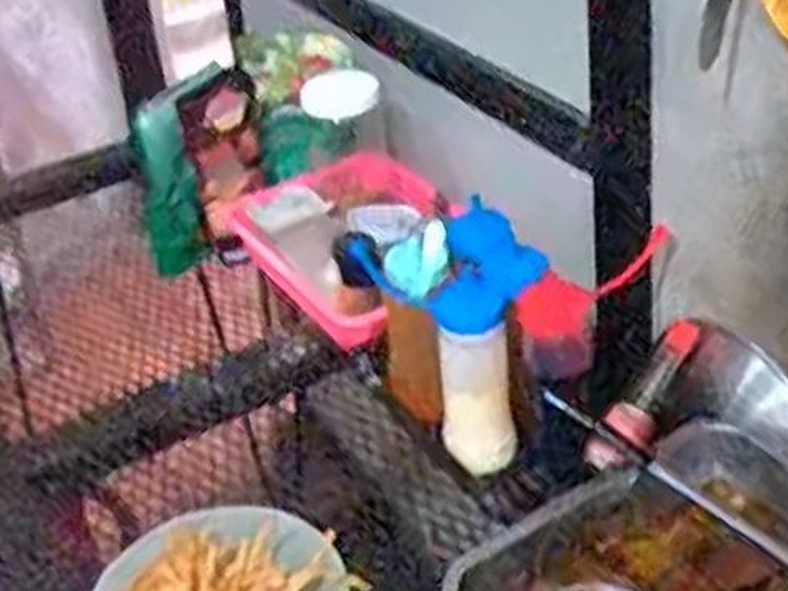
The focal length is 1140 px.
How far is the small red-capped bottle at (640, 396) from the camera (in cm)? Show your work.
Endpoints: (699, 321), (597, 470)
True span ≈ 16.6 cm
Span in the image = sqrt((699 - 597)^2 + (470 - 321)^2) = 181 px
Distance = focal length * true span / span in the image = 1140 * 16.6 / 181 = 104.6 cm
